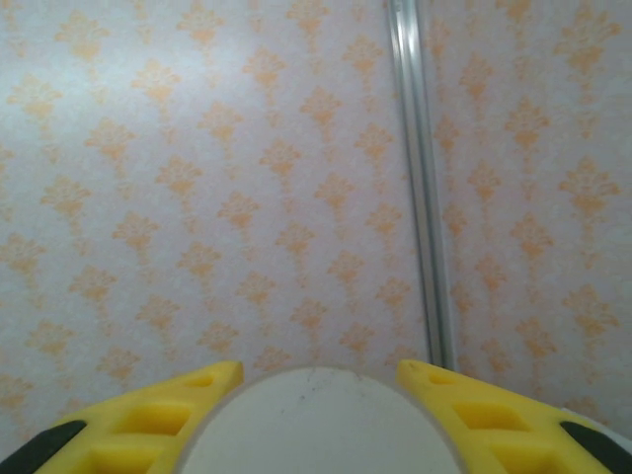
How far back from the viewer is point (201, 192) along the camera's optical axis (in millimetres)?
535

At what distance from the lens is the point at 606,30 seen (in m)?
0.295

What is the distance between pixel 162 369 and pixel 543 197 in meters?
0.548

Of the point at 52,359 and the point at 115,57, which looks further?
the point at 52,359

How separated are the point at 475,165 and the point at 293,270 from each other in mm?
294

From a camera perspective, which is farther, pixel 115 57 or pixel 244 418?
pixel 115 57

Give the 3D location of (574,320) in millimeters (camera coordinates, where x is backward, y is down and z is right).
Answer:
(-386, 88, 257)

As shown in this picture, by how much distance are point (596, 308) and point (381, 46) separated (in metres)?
0.427

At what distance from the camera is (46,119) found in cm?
47.6

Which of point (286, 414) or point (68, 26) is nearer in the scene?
point (286, 414)

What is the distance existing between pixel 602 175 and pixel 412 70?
0.308 metres

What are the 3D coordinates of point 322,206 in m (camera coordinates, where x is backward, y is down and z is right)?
(-0.580, -0.040, 0.004)

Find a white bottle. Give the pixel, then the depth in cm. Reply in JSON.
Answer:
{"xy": [321, 426], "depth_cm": 6.2}

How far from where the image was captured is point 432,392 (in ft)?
0.241

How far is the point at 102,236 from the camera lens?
516 mm

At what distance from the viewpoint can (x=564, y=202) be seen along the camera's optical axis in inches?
14.48

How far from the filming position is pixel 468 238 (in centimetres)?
53.3

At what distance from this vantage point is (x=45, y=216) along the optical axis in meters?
0.495
